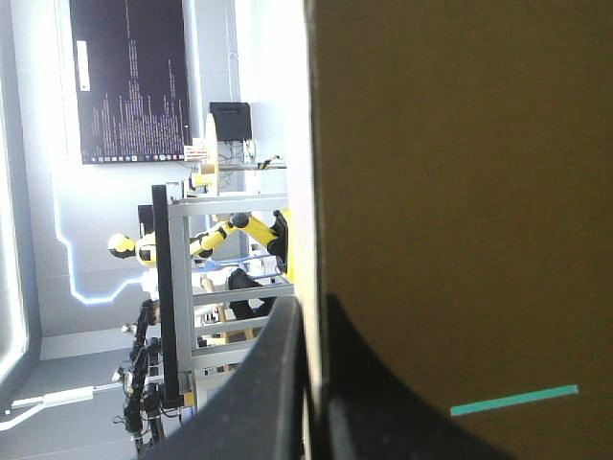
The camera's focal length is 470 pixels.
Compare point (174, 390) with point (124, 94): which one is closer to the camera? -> point (174, 390)
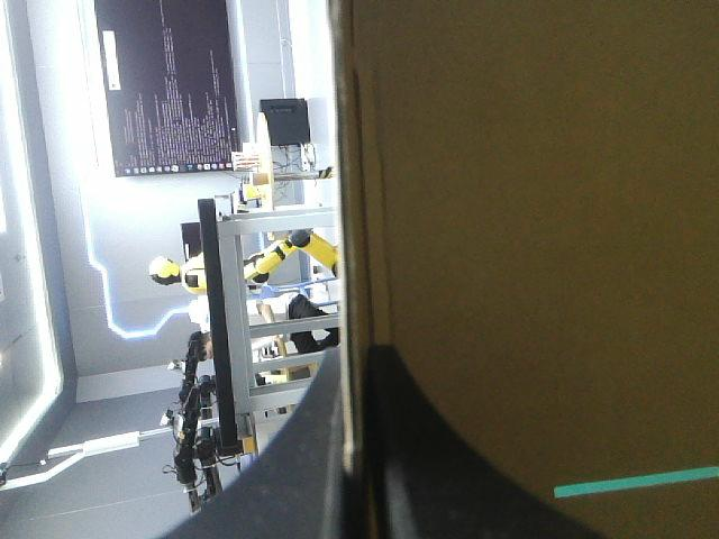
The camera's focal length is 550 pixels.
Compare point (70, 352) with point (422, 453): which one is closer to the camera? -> point (422, 453)
